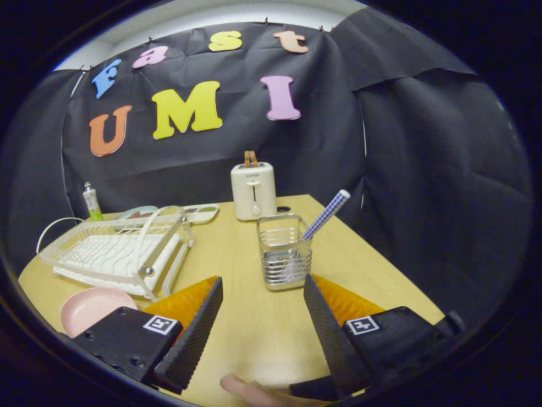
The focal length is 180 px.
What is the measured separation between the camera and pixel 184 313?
78 mm

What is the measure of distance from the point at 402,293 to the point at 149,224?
1.325ft

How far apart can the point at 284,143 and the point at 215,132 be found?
12.94 inches

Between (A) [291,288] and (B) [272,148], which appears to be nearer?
(A) [291,288]

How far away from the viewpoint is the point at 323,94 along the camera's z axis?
0.769 metres

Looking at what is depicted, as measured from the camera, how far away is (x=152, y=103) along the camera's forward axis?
637 mm

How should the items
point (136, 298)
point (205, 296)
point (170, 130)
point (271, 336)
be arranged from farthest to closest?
point (170, 130) → point (136, 298) → point (271, 336) → point (205, 296)

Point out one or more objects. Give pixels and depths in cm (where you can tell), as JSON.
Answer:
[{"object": "dish rack", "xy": [119, 251], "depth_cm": 32.1}, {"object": "tray", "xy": [201, 212], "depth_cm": 61.2}, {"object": "table", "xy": [249, 328], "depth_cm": 17.1}, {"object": "wire basket", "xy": [284, 259]}]

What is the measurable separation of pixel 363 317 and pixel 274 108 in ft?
2.994

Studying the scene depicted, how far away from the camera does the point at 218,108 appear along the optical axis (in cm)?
72.3

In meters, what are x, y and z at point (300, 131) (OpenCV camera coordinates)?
(0.143, -0.398, 0.815)

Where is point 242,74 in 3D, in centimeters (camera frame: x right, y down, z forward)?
(-13.7, -75.2, 68.7)

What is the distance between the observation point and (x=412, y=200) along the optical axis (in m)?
0.607

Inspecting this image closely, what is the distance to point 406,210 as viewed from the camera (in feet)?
2.108

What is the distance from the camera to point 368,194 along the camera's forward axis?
0.888 meters

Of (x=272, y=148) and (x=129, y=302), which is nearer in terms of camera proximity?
(x=129, y=302)

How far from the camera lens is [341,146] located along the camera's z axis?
0.855m

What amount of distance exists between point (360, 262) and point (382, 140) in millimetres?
746
